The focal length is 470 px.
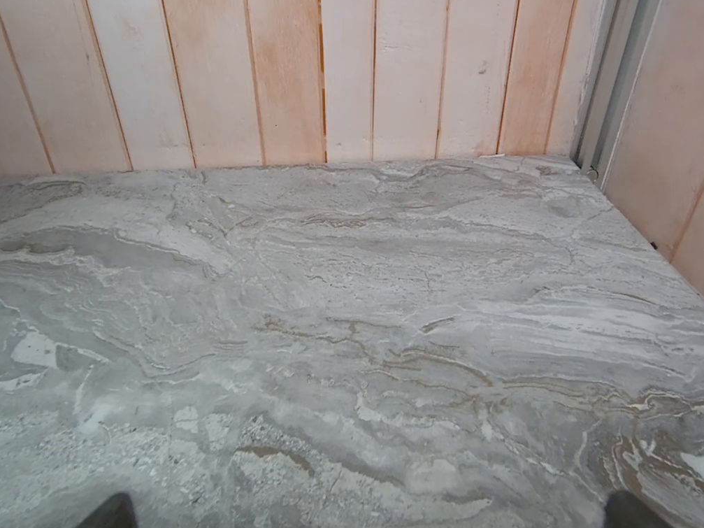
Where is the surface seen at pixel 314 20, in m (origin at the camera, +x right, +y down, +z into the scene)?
(-0.034, -0.212, 0.431)

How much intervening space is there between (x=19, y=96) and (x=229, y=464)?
41.6cm

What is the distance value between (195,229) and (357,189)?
140 mm

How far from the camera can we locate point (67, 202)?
40.7 centimetres

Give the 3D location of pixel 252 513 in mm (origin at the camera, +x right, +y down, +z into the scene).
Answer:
(-42, 100, 206)

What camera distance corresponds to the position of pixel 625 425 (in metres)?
0.232

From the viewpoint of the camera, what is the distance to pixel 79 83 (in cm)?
44.8

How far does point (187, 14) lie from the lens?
42.3 cm

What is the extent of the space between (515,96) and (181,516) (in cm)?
44.9

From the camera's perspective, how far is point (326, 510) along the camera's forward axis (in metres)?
0.205

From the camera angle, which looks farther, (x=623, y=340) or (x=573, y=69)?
(x=573, y=69)

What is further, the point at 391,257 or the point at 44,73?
the point at 44,73

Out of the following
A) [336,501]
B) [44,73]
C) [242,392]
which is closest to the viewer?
[336,501]

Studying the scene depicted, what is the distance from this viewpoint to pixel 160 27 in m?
0.427

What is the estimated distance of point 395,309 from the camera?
0.300 metres

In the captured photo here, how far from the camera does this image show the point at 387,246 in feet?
1.158

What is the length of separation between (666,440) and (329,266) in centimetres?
21.7

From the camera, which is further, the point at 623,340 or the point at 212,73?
the point at 212,73

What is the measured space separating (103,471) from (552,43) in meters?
0.484

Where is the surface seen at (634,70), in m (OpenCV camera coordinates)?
(0.270, -0.173, 0.432)

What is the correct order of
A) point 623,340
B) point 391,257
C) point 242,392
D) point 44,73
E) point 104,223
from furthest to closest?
point 44,73
point 104,223
point 391,257
point 623,340
point 242,392

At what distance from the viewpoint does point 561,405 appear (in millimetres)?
243

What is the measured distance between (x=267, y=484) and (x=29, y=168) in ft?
1.435
